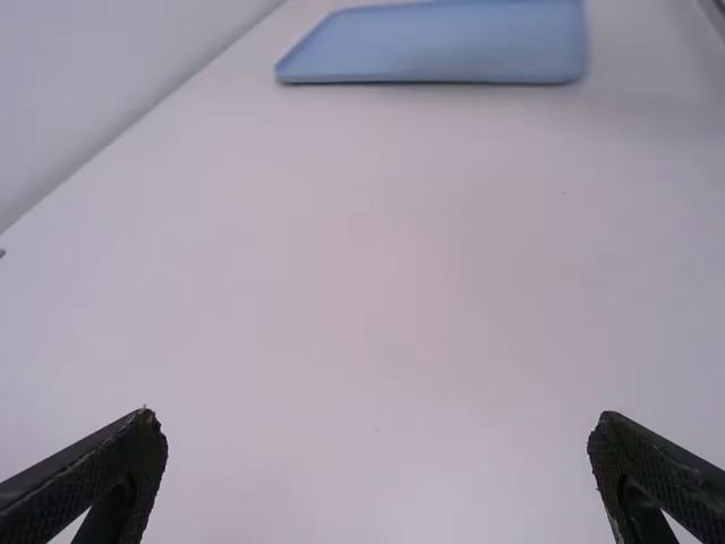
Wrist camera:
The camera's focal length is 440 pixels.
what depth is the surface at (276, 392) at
25.7cm.
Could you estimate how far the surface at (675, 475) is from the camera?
6.9cm.
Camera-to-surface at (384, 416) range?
23.9cm.
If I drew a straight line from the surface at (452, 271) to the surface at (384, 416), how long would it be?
11.4cm.
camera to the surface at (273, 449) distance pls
23.4cm.
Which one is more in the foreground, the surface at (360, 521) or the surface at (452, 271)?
The surface at (360, 521).
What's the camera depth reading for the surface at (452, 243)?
32.4cm.
